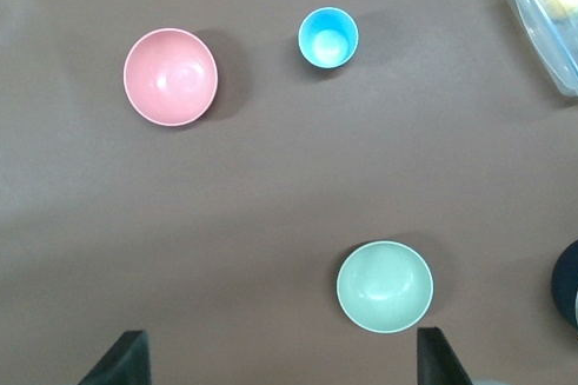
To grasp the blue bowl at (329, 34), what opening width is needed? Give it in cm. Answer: The true width of the blue bowl at (329, 34) is 7.8 cm.
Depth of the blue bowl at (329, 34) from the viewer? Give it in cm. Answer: In this image, the depth of the blue bowl at (329, 34) is roughly 64.6 cm.
